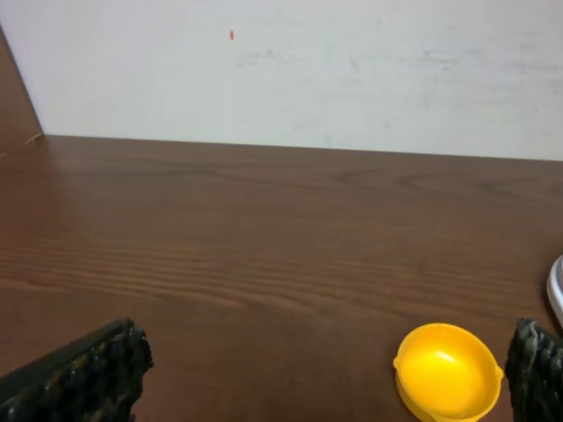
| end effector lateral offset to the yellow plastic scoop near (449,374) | 3.2 inches to the right |
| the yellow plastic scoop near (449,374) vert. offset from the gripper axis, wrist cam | 5.7 inches down |
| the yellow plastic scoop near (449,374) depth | 10.3 inches |
